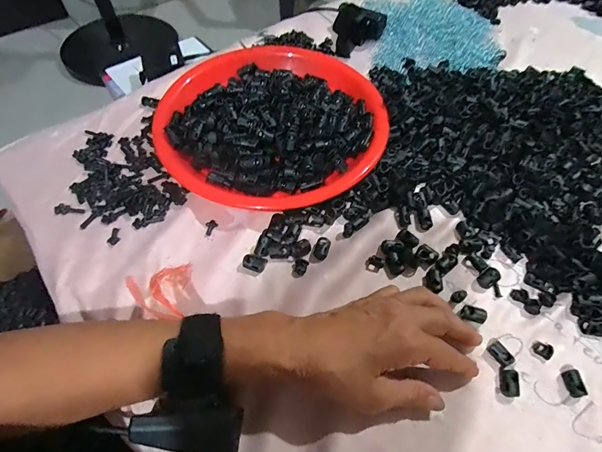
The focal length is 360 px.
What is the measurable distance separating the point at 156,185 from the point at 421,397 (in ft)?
1.050

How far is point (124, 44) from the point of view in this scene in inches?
50.07

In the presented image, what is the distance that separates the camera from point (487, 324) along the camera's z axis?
312 millimetres

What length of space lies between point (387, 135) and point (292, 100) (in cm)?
11.4

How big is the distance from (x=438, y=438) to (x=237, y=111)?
0.361 metres

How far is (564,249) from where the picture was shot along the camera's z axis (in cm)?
32.8

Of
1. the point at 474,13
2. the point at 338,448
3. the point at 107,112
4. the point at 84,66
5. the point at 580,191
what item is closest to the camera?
the point at 338,448

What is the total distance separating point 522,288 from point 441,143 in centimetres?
17.4

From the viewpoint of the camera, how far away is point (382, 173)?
1.262ft

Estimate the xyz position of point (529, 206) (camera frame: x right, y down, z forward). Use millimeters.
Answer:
(229, -20, 351)

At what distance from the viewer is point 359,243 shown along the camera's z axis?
34.6cm

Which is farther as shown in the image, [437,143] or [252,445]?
[437,143]

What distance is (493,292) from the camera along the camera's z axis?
325 millimetres

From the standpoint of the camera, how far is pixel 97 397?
23.1 centimetres

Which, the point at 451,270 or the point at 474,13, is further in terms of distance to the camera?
the point at 474,13

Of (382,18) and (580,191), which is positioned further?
(382,18)

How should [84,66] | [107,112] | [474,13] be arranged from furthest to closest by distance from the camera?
[84,66] > [474,13] > [107,112]

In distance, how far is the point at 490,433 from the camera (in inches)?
10.49

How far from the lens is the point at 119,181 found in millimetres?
387

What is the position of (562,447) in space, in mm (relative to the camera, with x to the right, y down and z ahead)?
(193, 163, 259)

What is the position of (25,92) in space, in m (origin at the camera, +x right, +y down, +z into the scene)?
(-0.919, -0.446, 1.237)

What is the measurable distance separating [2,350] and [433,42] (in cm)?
58.8

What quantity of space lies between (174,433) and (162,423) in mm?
11
